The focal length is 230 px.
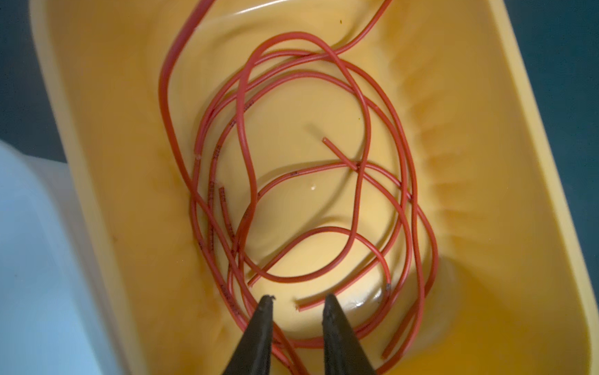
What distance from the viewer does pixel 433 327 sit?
0.14 metres

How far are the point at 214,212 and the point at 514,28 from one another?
223mm

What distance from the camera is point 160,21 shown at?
117 mm

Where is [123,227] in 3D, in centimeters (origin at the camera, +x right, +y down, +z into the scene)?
(-6.5, 1.4, 8.5)

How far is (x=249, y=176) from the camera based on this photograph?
13.4 centimetres

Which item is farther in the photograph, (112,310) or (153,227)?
(153,227)

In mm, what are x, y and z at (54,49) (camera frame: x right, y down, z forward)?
(-84, -44, 76)

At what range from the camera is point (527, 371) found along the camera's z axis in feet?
0.34

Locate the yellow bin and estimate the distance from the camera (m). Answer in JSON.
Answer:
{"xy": [471, 158], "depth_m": 0.110}

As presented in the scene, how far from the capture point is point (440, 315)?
0.14m

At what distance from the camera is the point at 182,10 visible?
0.12 meters

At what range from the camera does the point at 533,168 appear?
8.7 cm

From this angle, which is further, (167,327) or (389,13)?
(389,13)

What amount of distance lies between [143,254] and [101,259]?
17 millimetres

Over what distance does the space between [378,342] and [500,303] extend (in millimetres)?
66

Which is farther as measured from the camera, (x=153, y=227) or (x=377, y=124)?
(x=377, y=124)

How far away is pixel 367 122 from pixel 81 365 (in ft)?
0.69

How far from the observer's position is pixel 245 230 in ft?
0.45
